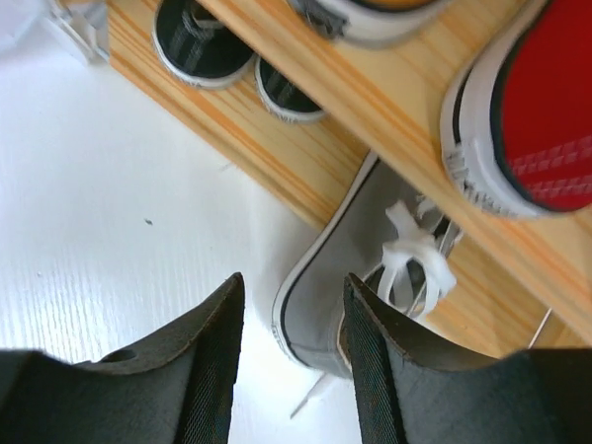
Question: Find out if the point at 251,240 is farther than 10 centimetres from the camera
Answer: yes

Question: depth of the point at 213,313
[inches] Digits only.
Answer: 4.0

